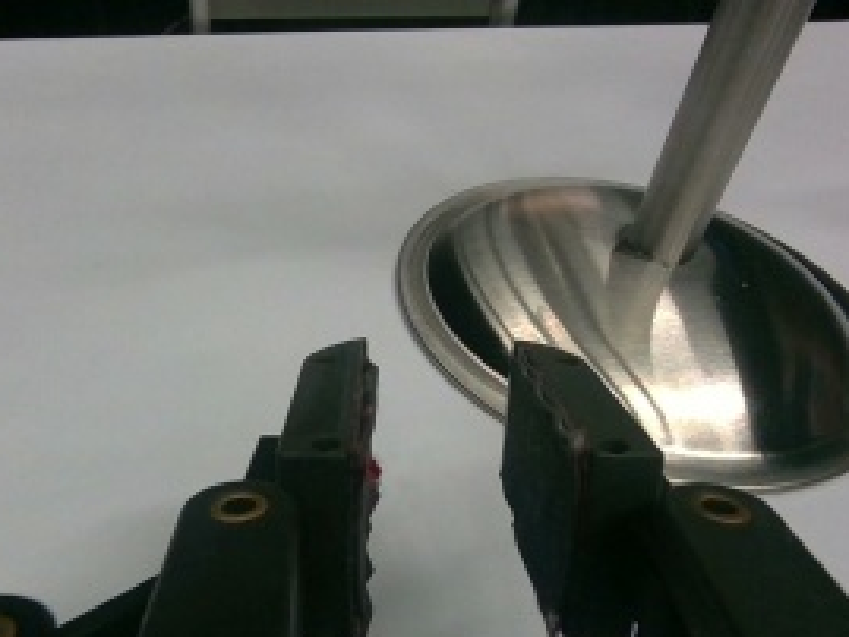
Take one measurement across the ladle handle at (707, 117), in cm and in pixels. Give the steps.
True size ≈ 1.9 cm
Edge pixels: (681, 105), (749, 138)
Apparent size = √((749 − 681)² + (138 − 105)²) = 76 px
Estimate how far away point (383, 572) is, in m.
0.14
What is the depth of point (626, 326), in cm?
18.8
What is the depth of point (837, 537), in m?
0.15
